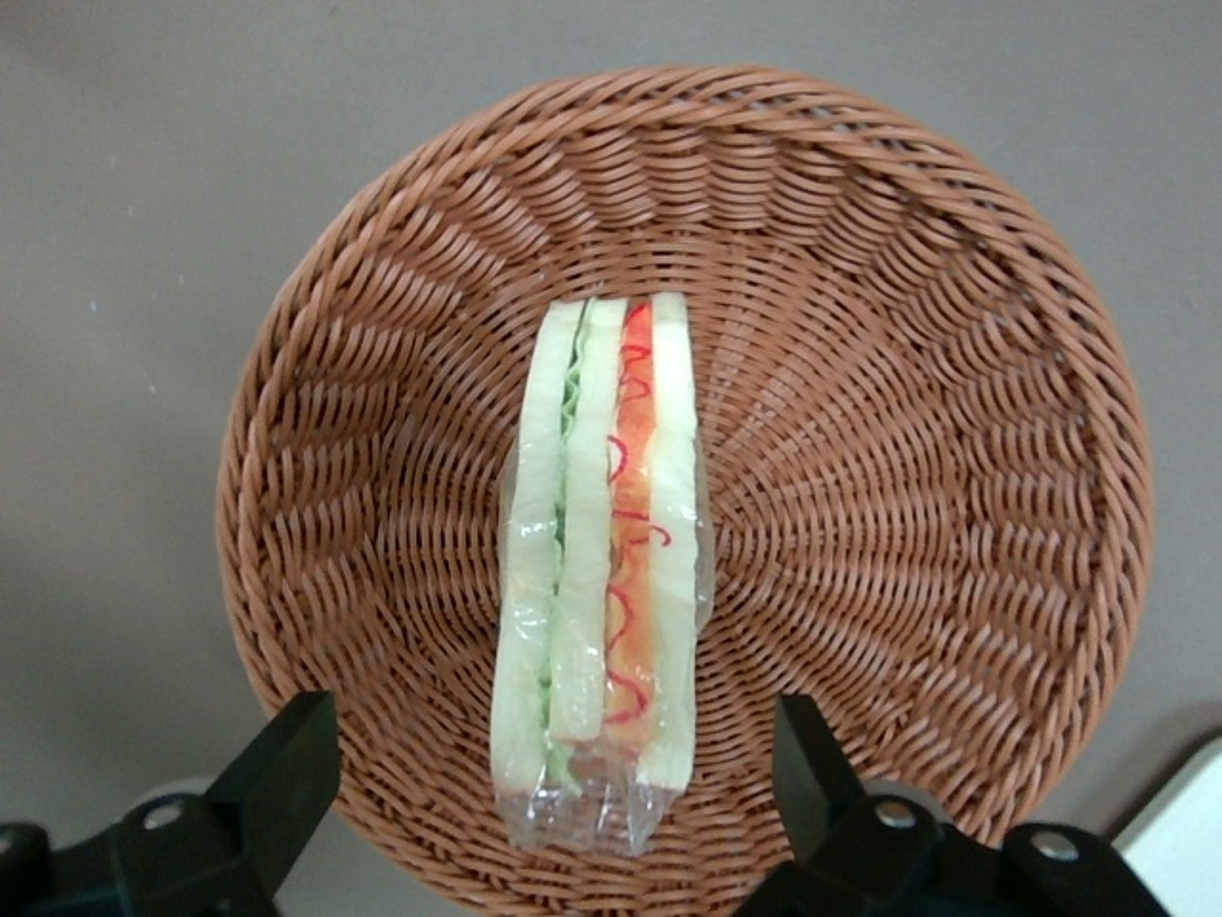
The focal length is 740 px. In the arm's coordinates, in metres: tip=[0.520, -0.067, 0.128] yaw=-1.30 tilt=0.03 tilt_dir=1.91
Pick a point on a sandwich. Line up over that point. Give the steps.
Sandwich: pixel (596, 575)
Going straight down, the gripper lands at: (563, 698)
Offset right in the picture: about 0.006 m
Offset up in the picture: about 0.023 m
Picture right, in the arm's axes = (cos(yaw), sin(yaw)) = (cos(-1.30), sin(-1.30)) = (0.267, -0.964)
Picture up, in the arm's axes = (-sin(yaw), cos(yaw)) = (0.964, 0.267)
Move = offset right * picture right + offset up * picture up = 0.006 * (0.267, -0.964) + 0.023 * (0.964, 0.267) = (0.024, 0.000) m
Target = tip + move = (0.520, -0.067) + (0.024, 0.000) = (0.544, -0.067) m
Distance to move = sqrt(0.024^2 + 0.000^2) = 0.024 m
Lined up to begin with (within 0.02 m)? 0.024 >= 0.02, so no
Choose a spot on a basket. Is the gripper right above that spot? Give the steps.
Basket: pixel (917, 480)
Going straight down, the gripper lands at: (563, 698)
Offset right in the picture: about 0.118 m
Offset up in the picture: about 0.029 m
Picture right, in the arm's axes = (cos(yaw), sin(yaw)) = (cos(-1.30), sin(-1.30)) = (0.267, -0.964)
Picture up, in the arm's axes = (-sin(yaw), cos(yaw)) = (0.964, 0.267)
Move = offset right * picture right + offset up * picture up = 0.118 * (0.267, -0.964) + 0.029 * (0.964, 0.267) = (0.059, -0.106) m
Target = tip + move = (0.520, -0.067) + (0.059, -0.106) = (0.579, -0.173) m
Distance to move = sqrt(0.059^2 + (-0.106)^2) = 0.121 m
Lined up (within 0.02 m)? 0.121 >= 0.02, so no
